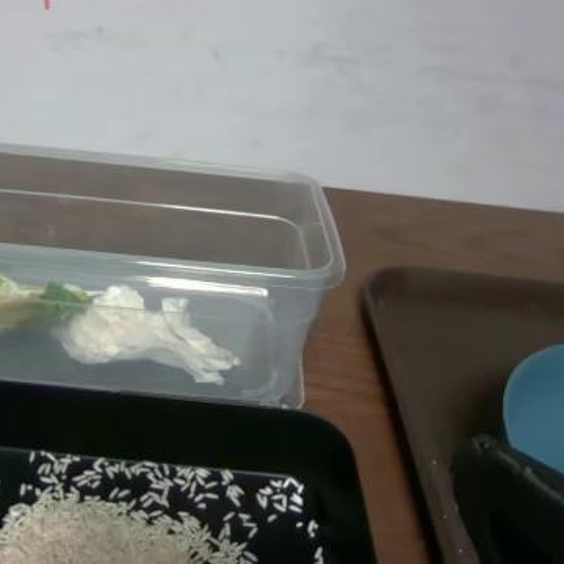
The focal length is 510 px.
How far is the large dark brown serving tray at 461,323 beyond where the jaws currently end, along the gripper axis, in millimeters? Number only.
264
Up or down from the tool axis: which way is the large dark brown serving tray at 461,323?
down
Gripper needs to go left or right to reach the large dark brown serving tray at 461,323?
right
